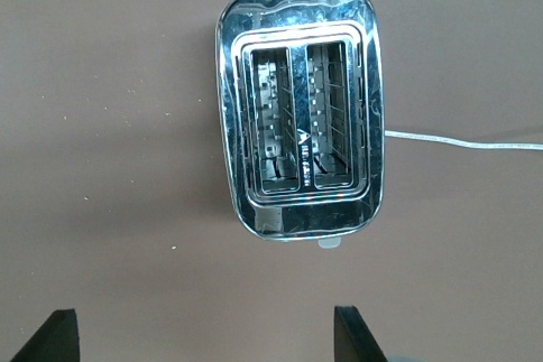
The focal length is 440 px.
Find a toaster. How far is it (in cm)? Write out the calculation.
Position in the image: (300, 111)
Edge pixels: (220, 120), (382, 101)
Apparent size = √((382 − 220)² + (120 − 101)²) = 163 px
Real size ≈ 15.4 cm
Distance from the camera = focal length × real size / apparent size = 440 × 15.4 / 163 = 41.6 cm
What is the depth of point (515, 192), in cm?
59.9
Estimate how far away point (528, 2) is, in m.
0.55
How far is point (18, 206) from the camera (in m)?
0.63
